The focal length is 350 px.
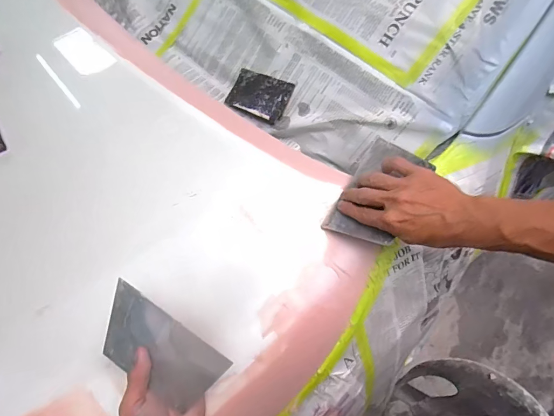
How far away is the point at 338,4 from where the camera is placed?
548mm

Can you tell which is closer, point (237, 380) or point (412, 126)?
point (237, 380)

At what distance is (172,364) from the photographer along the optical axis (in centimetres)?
37.4

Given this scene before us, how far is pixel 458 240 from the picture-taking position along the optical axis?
373mm

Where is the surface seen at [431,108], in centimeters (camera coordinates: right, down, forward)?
(22.2, -14.4, 50.5)

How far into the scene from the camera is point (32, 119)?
0.572 m

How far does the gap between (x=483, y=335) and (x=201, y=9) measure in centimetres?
173.7

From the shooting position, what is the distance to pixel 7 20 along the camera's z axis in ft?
2.202

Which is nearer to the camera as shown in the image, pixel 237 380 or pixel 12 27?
pixel 237 380

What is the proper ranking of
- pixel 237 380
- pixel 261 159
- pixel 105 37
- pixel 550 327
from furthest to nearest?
pixel 550 327, pixel 105 37, pixel 261 159, pixel 237 380

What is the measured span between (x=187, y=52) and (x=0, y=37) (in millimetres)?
343

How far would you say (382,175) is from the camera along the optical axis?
1.389 feet

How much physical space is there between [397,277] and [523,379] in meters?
1.512

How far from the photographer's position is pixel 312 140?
1.918 ft

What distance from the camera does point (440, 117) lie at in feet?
1.652

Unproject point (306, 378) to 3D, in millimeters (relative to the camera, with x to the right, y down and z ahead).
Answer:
(39, 226, 466)

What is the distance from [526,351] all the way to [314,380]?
156.7 cm

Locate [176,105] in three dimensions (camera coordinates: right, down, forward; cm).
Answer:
(-16.3, -16.6, 56.9)

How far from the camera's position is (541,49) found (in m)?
0.466

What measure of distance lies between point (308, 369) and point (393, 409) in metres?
0.837

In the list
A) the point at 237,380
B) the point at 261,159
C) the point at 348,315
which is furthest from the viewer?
the point at 261,159

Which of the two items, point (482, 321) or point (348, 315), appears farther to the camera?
point (482, 321)

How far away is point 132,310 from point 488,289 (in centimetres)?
172.3
